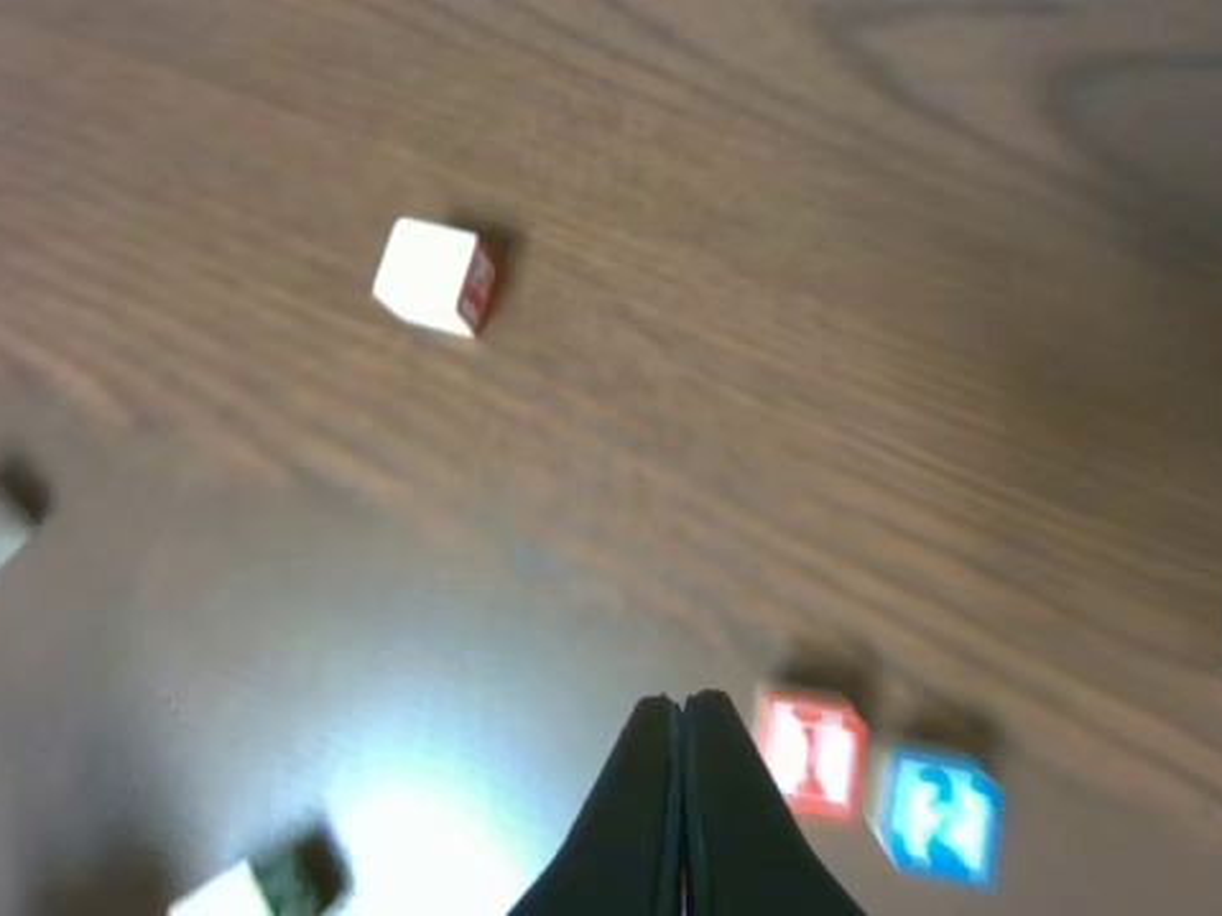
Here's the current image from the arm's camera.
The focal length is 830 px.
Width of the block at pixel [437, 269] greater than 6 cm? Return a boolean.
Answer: False
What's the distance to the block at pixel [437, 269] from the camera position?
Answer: About 29.1 cm.
